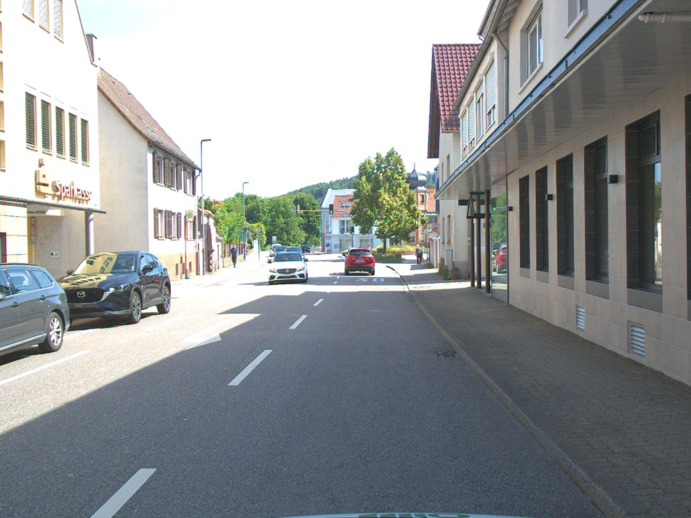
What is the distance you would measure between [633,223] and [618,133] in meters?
1.17

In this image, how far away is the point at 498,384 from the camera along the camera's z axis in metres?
7.75

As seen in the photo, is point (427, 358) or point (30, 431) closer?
point (30, 431)

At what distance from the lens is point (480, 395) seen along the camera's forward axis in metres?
7.44

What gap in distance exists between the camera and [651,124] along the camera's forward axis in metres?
7.93

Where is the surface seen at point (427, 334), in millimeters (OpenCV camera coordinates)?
(1550, 1357, 13046)

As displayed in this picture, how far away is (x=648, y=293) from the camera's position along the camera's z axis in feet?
26.9

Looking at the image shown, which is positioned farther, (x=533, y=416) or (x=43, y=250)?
(x=43, y=250)

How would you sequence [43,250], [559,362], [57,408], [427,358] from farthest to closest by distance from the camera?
[43,250] → [427,358] → [559,362] → [57,408]

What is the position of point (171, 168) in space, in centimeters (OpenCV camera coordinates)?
(-914, -453, 3711)

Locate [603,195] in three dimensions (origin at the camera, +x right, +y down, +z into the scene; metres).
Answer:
(3.70, -0.87, 9.84)

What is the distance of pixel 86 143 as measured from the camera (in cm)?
2514

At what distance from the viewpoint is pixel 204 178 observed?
147 feet

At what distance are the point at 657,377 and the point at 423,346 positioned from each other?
4471mm

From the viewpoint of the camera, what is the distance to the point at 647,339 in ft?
27.2

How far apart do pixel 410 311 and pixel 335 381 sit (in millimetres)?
10511

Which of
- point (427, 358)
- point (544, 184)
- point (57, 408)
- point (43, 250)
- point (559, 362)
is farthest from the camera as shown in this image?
point (43, 250)

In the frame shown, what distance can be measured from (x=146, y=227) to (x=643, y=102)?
28235 mm

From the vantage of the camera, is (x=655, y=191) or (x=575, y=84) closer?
(x=575, y=84)

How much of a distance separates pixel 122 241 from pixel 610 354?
28497mm

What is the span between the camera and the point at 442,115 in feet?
109

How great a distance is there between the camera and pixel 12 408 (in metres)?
7.08

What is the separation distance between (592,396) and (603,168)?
13.7ft
